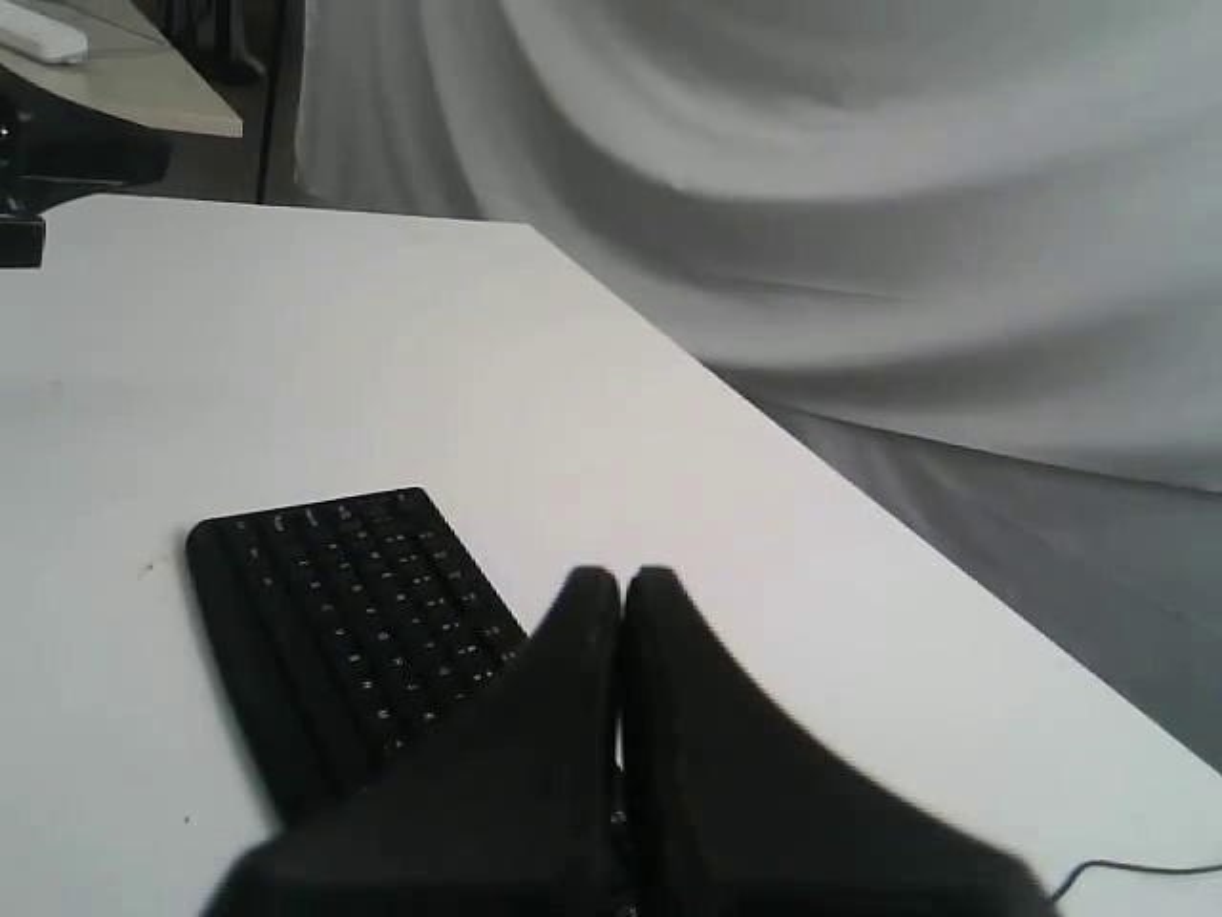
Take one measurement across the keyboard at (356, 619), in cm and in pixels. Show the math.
True size ≈ 15.1 cm
Edge pixels: (225, 685), (473, 561)
Size in pixels = sqrt((473 - 225)^2 + (685 - 561)^2) = 277 px
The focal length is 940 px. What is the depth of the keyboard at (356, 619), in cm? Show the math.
Distance from the camera = focal length * true size / size in pixels = 940 * 15.1 / 277 = 51.2 cm
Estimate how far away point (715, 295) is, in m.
1.507
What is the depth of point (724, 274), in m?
1.482
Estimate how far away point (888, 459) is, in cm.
135.6
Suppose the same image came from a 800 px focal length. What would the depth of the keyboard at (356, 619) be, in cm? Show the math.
Distance from the camera = focal length * true size / size in pixels = 800 * 15.1 / 277 = 43.6 cm
